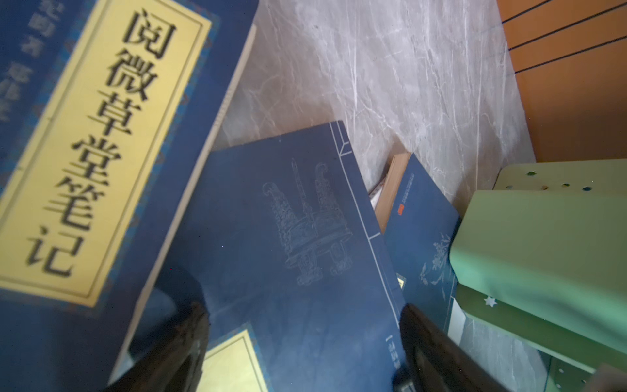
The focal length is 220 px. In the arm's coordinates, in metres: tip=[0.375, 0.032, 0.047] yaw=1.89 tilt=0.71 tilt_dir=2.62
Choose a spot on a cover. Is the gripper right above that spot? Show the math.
Cover: pixel (279, 244)
Going straight down, the gripper lands at: (285, 302)
Gap right in the image ≈ -0.002 m
Gap up in the image ≈ 0.027 m
Image right, in the arm's axes = (cos(yaw), sin(yaw)) = (cos(1.89), sin(1.89)) = (-0.314, 0.949)
Image up, in the arm's axes = (-sin(yaw), cos(yaw)) = (-0.949, -0.314)
Move = gap right · image right + gap up · image up = -0.002 · (-0.314, 0.949) + 0.027 · (-0.949, -0.314) = (-0.025, -0.010) m
New position = tip + move = (0.375, 0.032) + (-0.025, -0.010) = (0.350, 0.022) m
Distance to move = √((-0.025)² + (-0.010)²) = 0.027 m
Lined up (within 0.02 m)? 0.027 ≥ 0.02, so no
